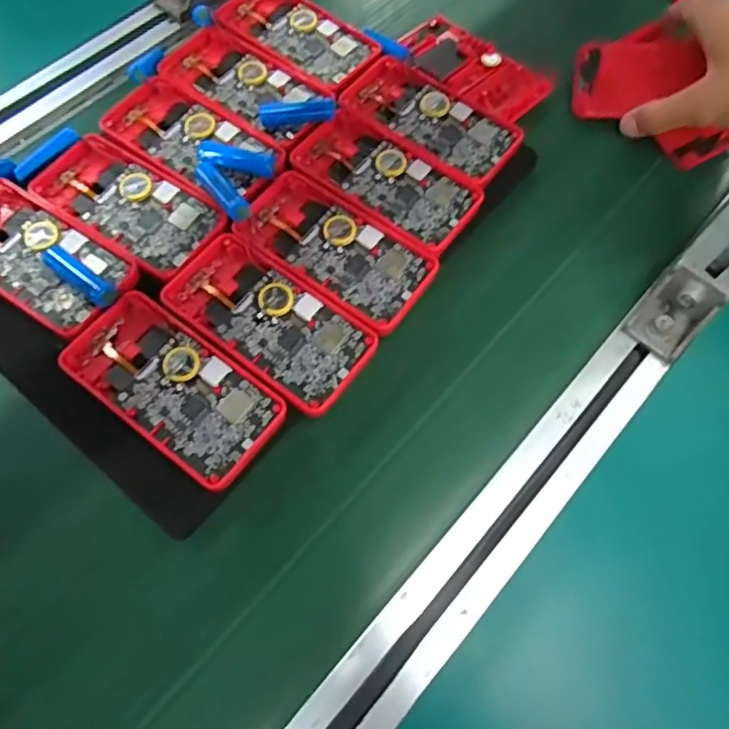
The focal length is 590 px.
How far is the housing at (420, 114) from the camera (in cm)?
42.3
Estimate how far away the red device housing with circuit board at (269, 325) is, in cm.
35.0
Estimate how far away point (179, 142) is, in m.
0.396
